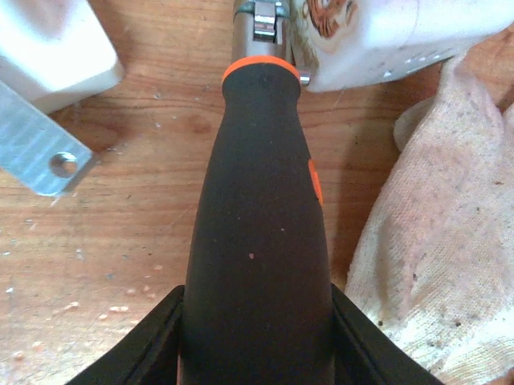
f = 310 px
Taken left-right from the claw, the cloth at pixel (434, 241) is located 7.4 cm right.
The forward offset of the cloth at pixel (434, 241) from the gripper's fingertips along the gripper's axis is 3.8 cm.
